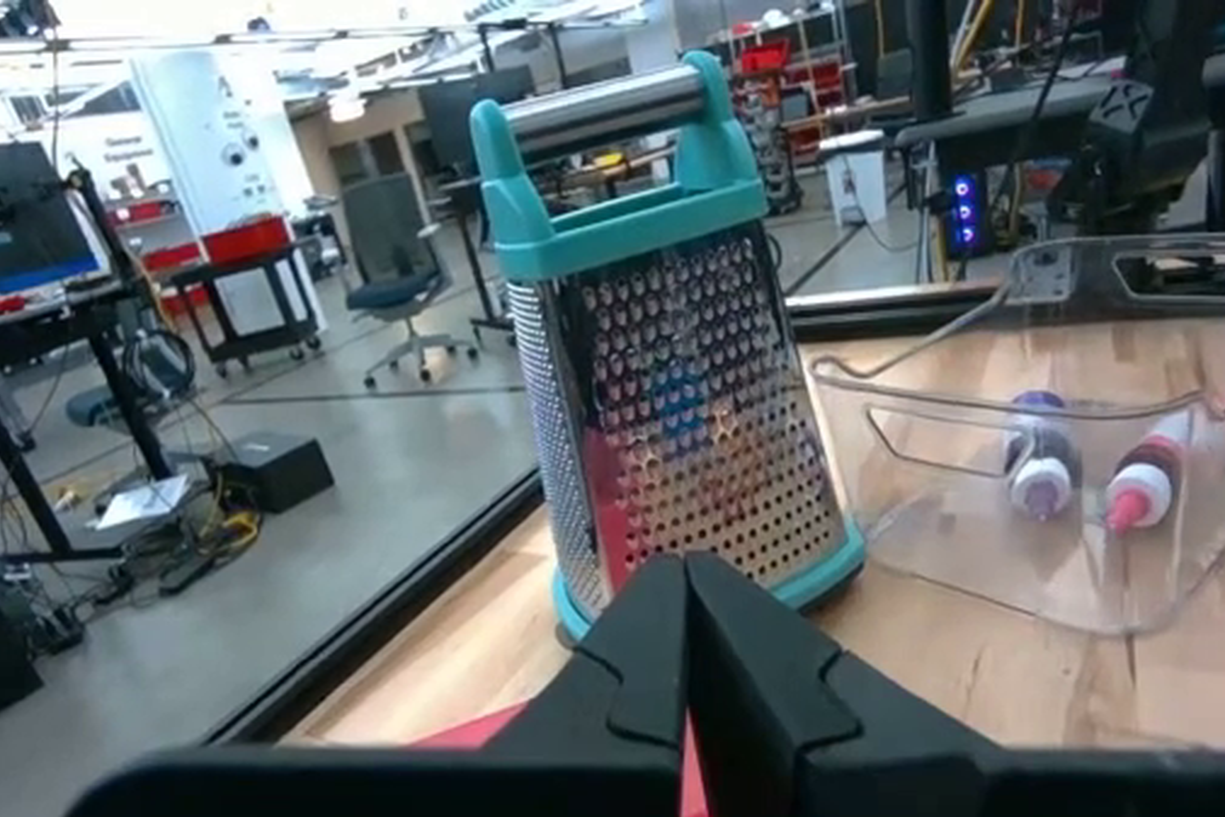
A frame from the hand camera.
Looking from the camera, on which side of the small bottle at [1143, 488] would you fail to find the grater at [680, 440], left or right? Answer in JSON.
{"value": "right"}
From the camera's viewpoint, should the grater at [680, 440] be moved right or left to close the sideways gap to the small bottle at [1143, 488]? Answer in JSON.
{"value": "right"}
